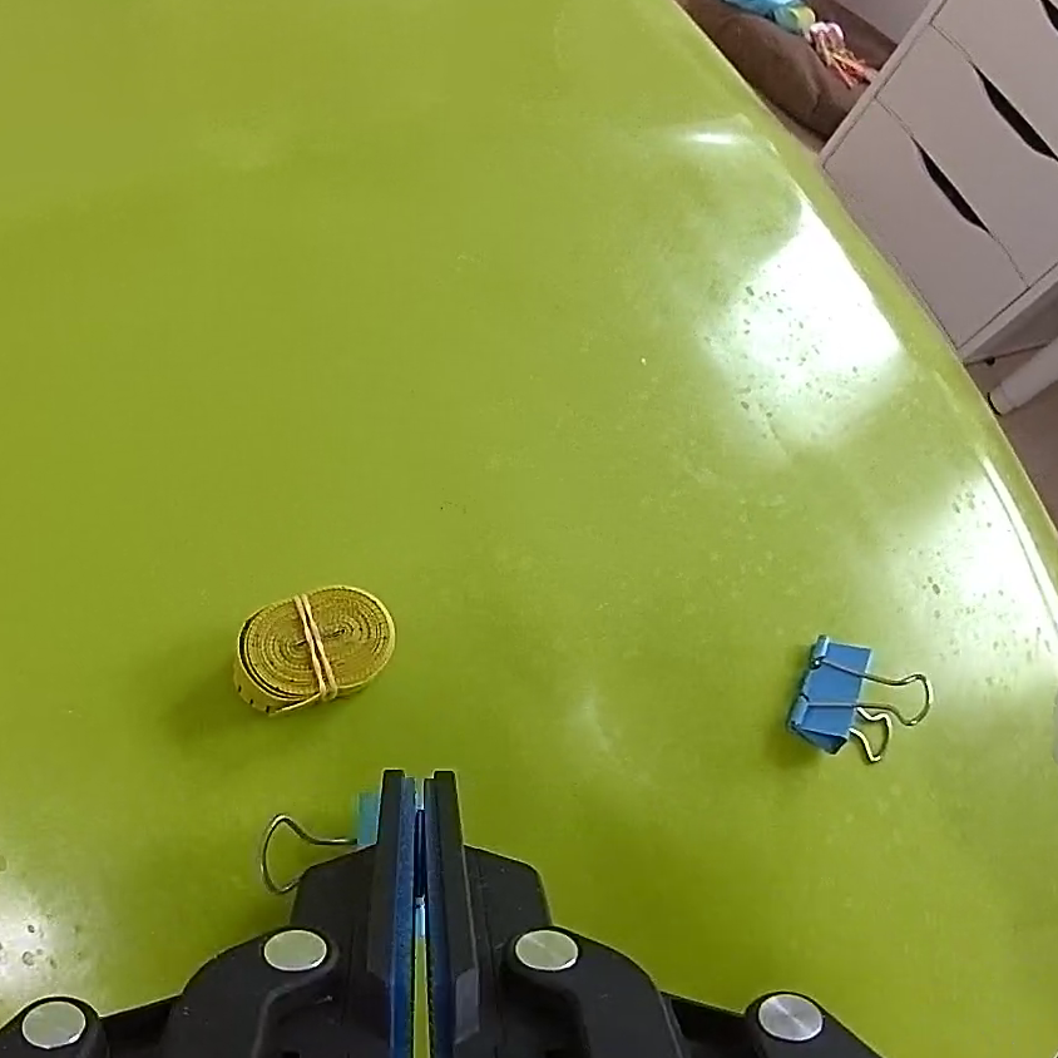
Input: how long is the thing, the yellow tape roll near (316, 646)
Output: approximately 3.1 centimetres
Input: In this image, is the yellow tape roll near (316, 646) narrower than 5 centimetres?
Output: yes
